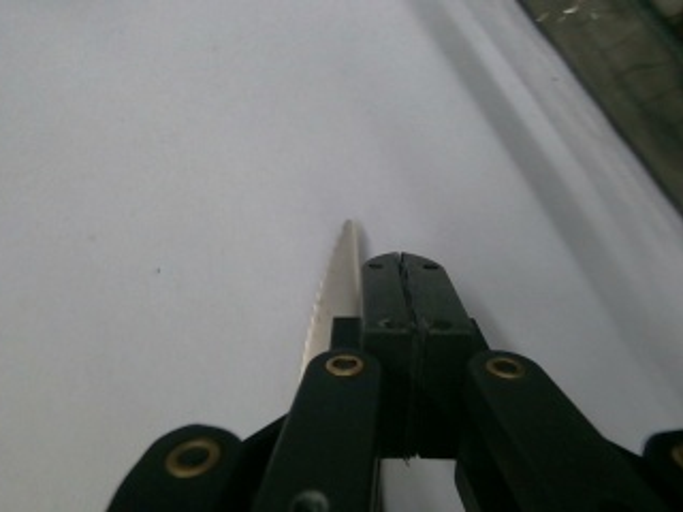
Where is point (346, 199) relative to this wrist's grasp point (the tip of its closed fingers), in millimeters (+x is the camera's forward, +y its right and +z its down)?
(15, -10, -24)

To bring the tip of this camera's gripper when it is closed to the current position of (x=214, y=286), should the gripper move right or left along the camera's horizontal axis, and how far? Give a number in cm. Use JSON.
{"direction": "left", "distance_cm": 4.5}

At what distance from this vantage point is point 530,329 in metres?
0.114

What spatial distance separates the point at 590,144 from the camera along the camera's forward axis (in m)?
0.127

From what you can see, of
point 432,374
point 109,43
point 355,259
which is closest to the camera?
point 432,374

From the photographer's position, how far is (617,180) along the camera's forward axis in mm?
123

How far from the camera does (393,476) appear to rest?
0.097 metres

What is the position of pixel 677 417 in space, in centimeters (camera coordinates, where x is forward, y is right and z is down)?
(10.6, 7.9, 3.8)

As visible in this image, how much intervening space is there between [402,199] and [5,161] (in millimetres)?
117

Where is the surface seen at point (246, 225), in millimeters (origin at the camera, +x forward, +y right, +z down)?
(127, -26, -8)

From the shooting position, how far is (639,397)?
0.352 ft

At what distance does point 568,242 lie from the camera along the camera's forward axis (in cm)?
11.9

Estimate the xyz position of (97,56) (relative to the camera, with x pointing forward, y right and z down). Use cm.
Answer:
(14.7, -7.7, -6.3)

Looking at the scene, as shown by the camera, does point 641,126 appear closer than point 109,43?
Yes

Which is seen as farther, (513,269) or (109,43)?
(109,43)

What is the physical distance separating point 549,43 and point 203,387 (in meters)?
0.138

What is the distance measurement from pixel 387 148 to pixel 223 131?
4.8 cm

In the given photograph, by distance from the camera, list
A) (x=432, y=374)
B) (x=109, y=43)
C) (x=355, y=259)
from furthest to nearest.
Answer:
(x=109, y=43) > (x=355, y=259) > (x=432, y=374)

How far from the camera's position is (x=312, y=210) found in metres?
0.127

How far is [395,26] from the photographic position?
143 mm

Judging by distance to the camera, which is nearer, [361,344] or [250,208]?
[361,344]

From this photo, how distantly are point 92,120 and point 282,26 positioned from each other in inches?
2.55

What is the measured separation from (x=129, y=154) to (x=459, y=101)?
97mm

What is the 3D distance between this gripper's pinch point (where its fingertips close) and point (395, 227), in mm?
20

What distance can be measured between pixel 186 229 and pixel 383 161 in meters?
0.057

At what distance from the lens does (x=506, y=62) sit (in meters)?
0.136

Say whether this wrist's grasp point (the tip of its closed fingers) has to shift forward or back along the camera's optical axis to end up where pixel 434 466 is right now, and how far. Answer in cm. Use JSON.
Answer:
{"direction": "back", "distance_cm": 1.8}
